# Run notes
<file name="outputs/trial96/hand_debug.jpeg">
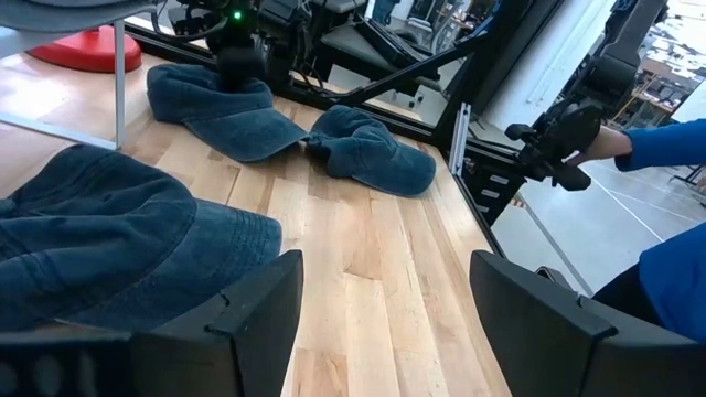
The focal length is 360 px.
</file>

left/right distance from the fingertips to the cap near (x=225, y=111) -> 7.4 in left.
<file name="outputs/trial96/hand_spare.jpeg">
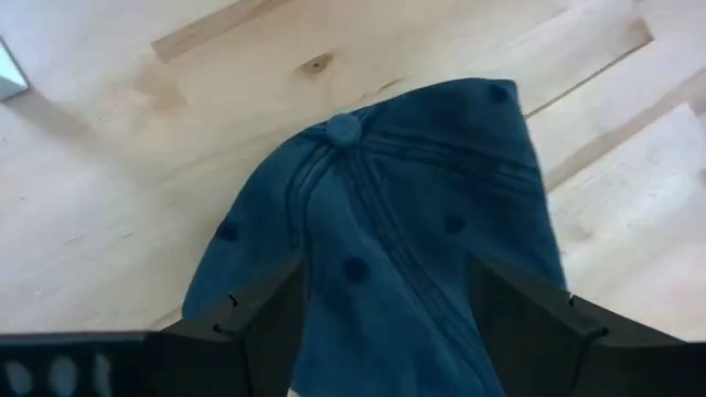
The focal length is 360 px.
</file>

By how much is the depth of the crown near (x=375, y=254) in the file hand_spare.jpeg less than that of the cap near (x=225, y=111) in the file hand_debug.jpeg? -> 12.4 in.
